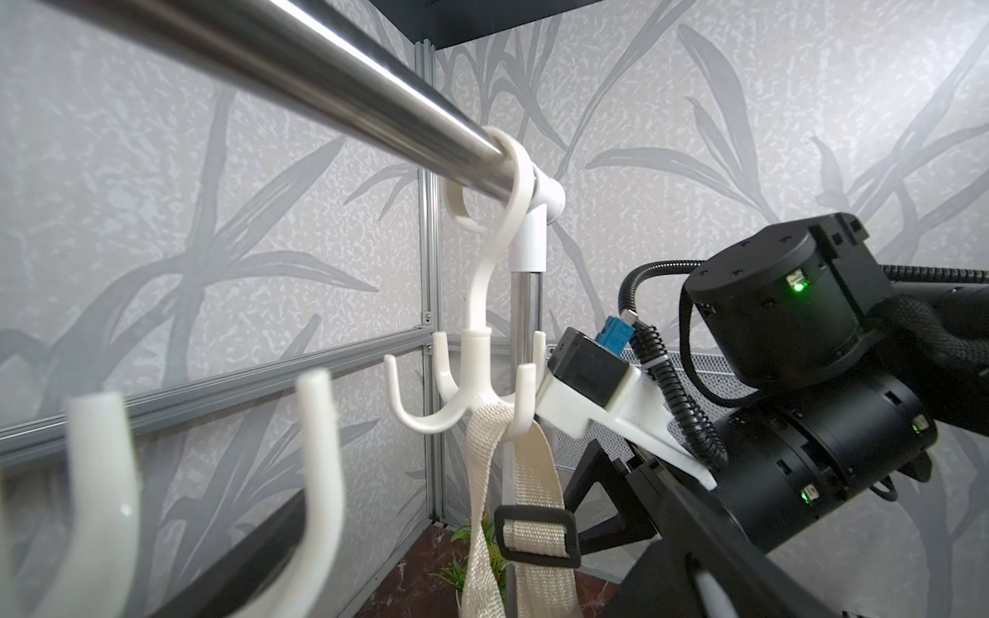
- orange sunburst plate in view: No.
- white hook pixel: (470, 375)
